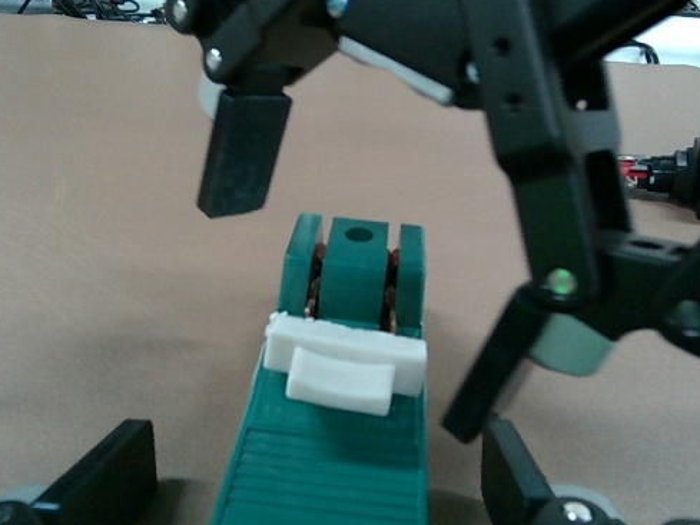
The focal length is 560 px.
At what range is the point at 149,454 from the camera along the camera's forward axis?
150 millimetres

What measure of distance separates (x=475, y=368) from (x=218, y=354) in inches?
4.02

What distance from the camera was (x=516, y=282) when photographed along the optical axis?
24.3 centimetres

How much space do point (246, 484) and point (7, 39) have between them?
602mm

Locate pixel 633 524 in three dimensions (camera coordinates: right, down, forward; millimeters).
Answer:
(76, 70, 150)

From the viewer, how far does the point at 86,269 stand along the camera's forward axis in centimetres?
22.9

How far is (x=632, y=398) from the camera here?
18.8cm

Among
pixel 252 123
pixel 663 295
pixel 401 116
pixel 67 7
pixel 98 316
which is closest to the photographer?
pixel 663 295

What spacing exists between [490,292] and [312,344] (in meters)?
0.13

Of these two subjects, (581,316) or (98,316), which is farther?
(98,316)

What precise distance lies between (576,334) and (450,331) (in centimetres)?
10.3

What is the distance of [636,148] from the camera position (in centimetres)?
39.8

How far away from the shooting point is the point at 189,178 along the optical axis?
0.31 metres

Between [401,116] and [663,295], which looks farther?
[401,116]

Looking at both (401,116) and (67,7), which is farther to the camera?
(67,7)

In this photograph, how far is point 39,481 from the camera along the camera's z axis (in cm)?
14.9

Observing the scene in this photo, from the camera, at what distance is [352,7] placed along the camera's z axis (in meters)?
0.12

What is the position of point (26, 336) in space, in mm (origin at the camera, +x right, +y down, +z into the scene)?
(-112, 26, 194)

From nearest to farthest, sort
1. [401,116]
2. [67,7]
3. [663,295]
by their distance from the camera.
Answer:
1. [663,295]
2. [401,116]
3. [67,7]

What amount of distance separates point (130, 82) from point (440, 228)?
12.40 inches

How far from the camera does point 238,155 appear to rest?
155 mm

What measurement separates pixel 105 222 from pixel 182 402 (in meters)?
0.12

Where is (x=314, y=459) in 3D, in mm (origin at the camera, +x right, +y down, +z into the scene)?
(-8, 43, 122)
